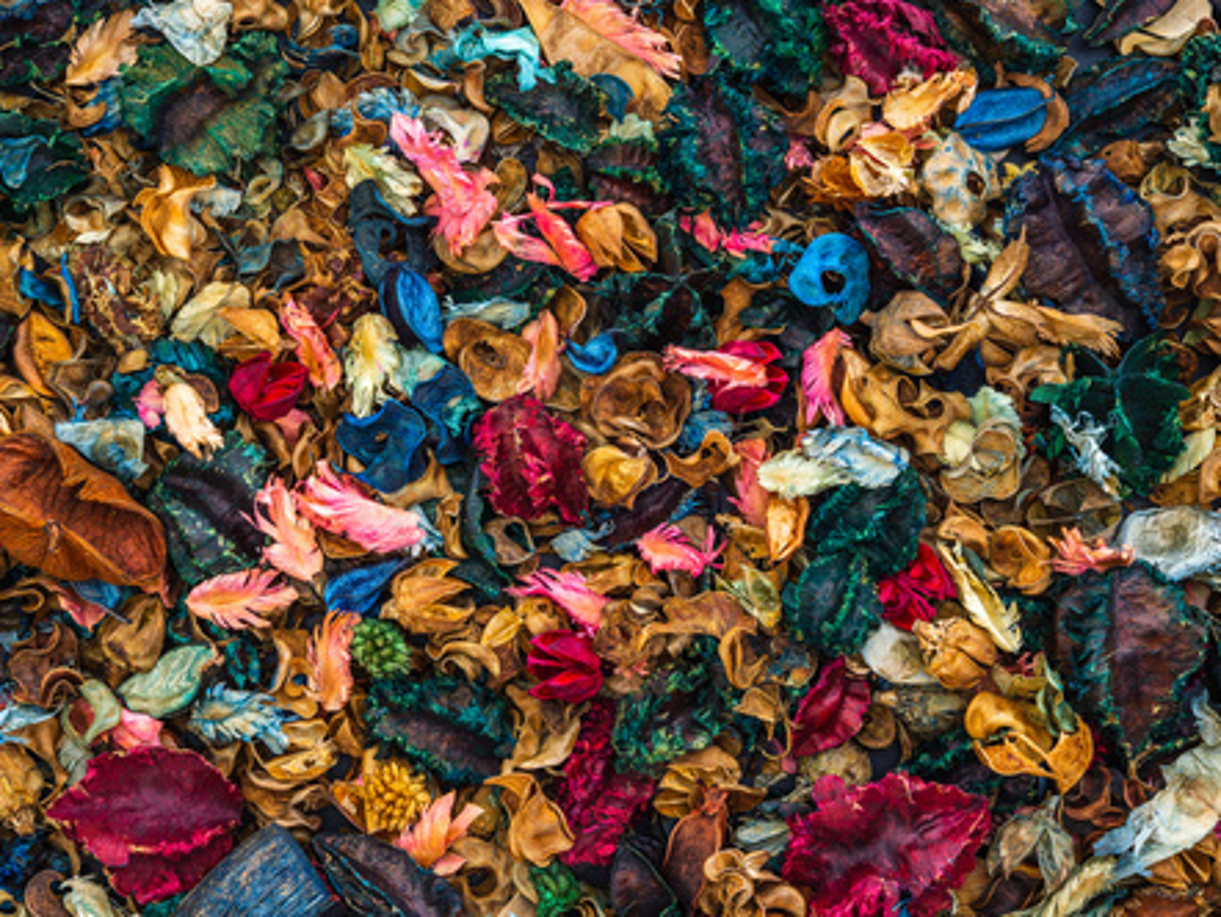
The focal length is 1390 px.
1. For this image, is the pink dried flower at (448,183) less than 900mm away from the camera? Return a boolean.
true
2. How far from the camera would you say the red dried petal at (153,818) is (millimeters)? A rough figure will do.
Along the camera's viewing axis, the red dried petal at (153,818) is 370mm out.
3. I want to know how far the point at (1037,614) is from the red dried petal at (153,818). In millimeters, please. A rough figure will do.
The point at (1037,614) and the red dried petal at (153,818) sit about 243mm from each other.
4. What's the depth of the teal dried petal at (1131,655) in this frame (millimeters)? A rough figure will do.
From where the picture was taken, the teal dried petal at (1131,655) is about 365mm away.
5. What distance is the point at (948,255) from the camera at (millimeters)? A rough figure will do.
The point at (948,255) appears at a camera distance of 378mm.
6. Can you tell how far the point at (910,343) is from the camera (millimeters)? A rough figure will do.
The estimated depth of the point at (910,343) from the camera is 373mm.
7. does the point at (1037,614) exceed 740mm in distance from the camera
Return a boolean.
false
8. How far is the teal dried petal at (1131,655) to the pink dried flower at (448,183) (millimeters)? A rough figure will do.
The actual distance between the teal dried petal at (1131,655) and the pink dried flower at (448,183) is close to 219mm.
